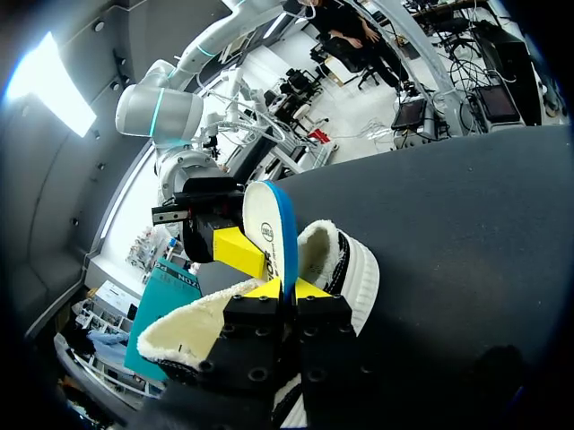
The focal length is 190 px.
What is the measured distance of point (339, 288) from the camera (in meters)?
0.116

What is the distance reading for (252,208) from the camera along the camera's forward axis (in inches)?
5.08

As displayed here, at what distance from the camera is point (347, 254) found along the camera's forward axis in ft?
0.405

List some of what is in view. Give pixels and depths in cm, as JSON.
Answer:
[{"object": "insole", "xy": [269, 229], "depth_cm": 11.4}]

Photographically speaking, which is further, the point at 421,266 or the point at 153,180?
the point at 153,180

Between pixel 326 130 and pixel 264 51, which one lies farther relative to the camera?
pixel 264 51

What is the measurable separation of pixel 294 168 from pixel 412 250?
1.499 m

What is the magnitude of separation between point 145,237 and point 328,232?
4.893 m

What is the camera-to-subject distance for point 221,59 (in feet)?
11.338

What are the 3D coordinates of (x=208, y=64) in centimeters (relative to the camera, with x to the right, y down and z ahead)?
(-227.2, -413.2, 382.7)

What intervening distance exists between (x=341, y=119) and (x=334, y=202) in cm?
266.3

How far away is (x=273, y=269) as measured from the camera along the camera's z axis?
0.371ft

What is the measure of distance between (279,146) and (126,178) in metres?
3.813

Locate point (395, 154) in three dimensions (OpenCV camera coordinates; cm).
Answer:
(12.0, -6.3, 18.2)

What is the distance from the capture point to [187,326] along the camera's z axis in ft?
0.324

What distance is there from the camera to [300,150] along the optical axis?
1765 mm

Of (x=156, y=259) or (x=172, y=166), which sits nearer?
(x=172, y=166)

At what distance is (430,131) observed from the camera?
680mm
